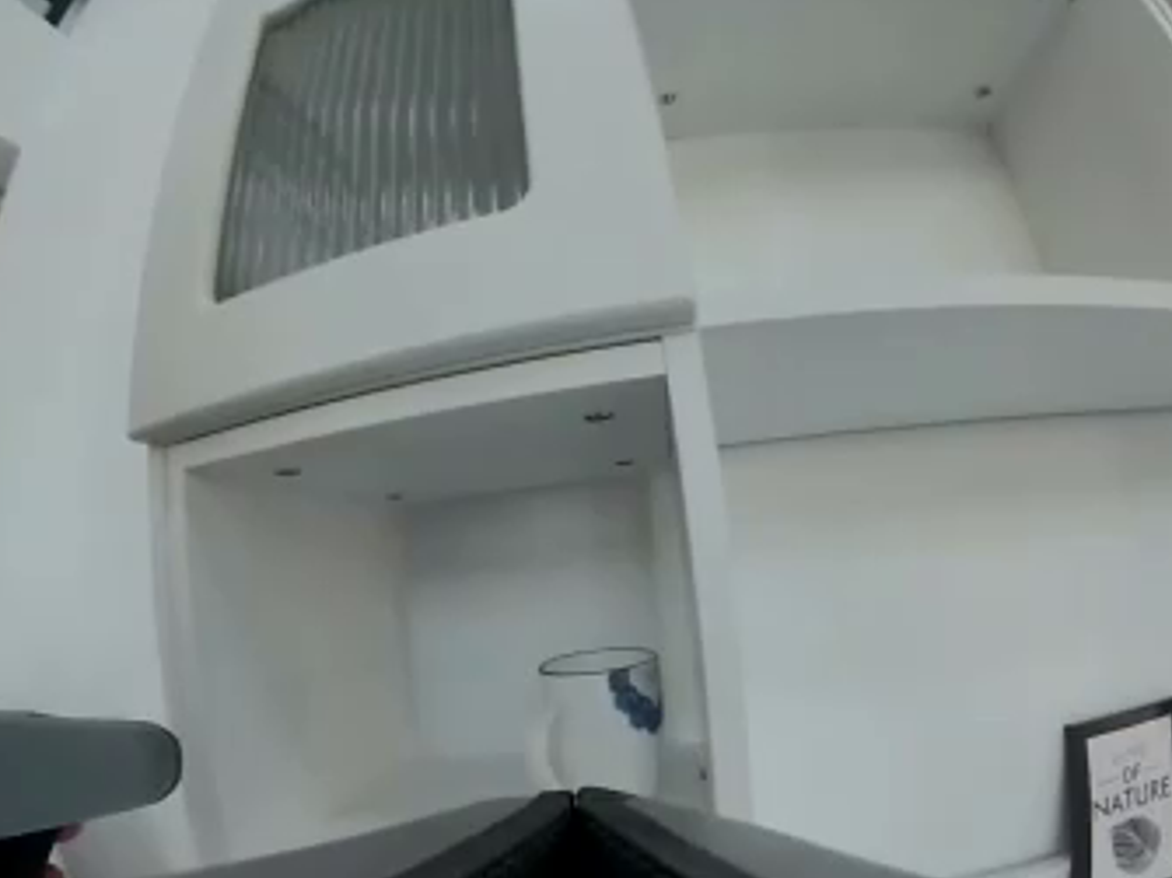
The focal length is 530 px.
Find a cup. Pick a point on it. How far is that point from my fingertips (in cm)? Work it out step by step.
Where the fingertips would meet: at (549, 765), depth ≈ 10.7 cm
Cup: at (599, 715), depth ≈ 29.3 cm
Forward = object depth − fingertip depth = 29.3 − 10.7 = 18.6 cm
Right of the fingertips ≈ 1.7 cm
Down from the fingertips ≈ 6.1 cm
Total distance = √(forward² + right² + down²) = √(18.6² + 1.7² + 6.1²) = 19.6 cm
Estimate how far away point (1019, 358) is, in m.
0.239
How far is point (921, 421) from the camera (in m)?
0.393
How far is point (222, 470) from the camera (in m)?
0.255
